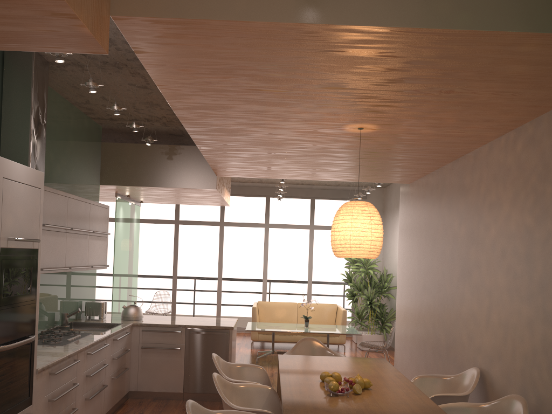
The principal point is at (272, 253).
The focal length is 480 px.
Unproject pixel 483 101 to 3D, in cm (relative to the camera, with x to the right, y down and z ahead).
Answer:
(135, -97, 304)

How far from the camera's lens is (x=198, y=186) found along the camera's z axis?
20.9ft

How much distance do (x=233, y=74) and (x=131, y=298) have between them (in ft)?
20.1

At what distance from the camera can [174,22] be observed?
2.16m

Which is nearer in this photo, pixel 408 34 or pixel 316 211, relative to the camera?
pixel 408 34

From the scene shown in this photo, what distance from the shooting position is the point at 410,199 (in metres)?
6.32

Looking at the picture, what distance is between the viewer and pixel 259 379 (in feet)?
14.8

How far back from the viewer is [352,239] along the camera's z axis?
358 cm

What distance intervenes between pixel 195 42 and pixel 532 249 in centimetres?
261

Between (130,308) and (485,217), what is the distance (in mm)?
4116

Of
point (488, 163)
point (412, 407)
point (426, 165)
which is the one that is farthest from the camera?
point (426, 165)

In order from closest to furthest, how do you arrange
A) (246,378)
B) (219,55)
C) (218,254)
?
(219,55)
(246,378)
(218,254)

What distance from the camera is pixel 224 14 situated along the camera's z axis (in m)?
2.12

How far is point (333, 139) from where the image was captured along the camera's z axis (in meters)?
4.16

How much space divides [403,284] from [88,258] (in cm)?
403

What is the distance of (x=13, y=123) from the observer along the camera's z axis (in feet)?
13.0

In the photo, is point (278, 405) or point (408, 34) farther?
point (278, 405)

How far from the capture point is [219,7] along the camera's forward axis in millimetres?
2118

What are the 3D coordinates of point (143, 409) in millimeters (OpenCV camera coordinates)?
(-1433, 1734, 5263)

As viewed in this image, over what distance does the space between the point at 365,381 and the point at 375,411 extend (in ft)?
1.64

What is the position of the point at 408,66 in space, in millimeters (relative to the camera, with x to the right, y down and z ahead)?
(731, -999, 2547)

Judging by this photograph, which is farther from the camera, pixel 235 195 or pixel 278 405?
pixel 235 195

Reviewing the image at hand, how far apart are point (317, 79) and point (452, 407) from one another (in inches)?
98.2
